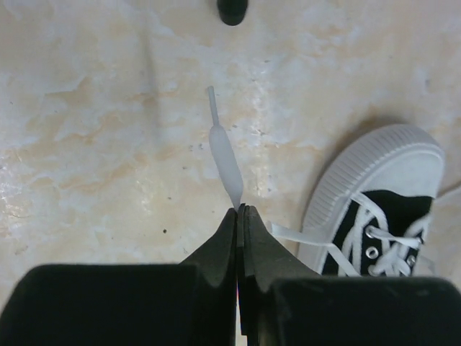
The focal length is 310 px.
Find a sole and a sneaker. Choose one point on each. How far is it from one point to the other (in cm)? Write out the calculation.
Sole: at (393, 140), depth: about 22.7 cm
Sneaker: at (361, 238), depth: about 23.3 cm
Gap in the image plane: about 7.5 cm
Depth gap = 23.3 - 22.7 = 0.6 cm
Total distance = sqrt(gap in the image plane^2 + depth gap^2) = sqrt(7.5^2 + 0.6^2) = 7.5 cm
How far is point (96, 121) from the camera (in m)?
0.20
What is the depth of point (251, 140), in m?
0.23
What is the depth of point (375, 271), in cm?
23.0
